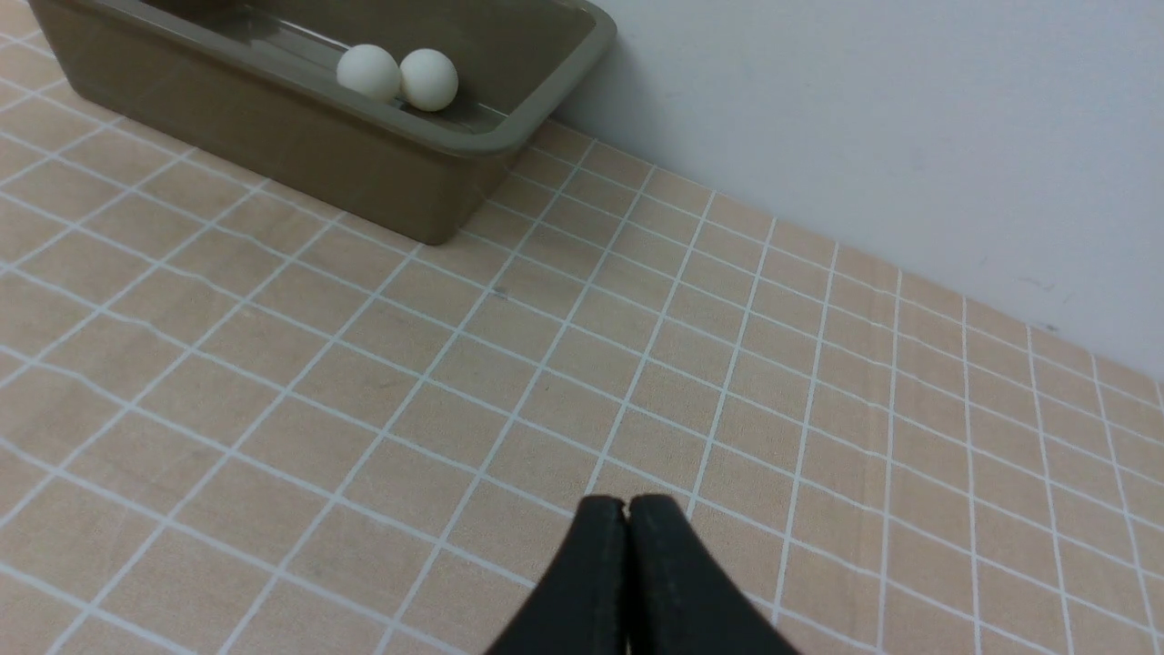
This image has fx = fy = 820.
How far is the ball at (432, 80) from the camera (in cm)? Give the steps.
Real span ≈ 3.7 cm
Opposite edges: (402, 80), (457, 80)
Span in the image = 457 - 402 = 55 px
Depth = focal length · real span / span in the image = 820 · 3.7 / 55 = 55.2 cm
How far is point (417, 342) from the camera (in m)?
0.425
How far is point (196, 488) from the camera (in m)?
0.335
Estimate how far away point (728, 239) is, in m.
0.576
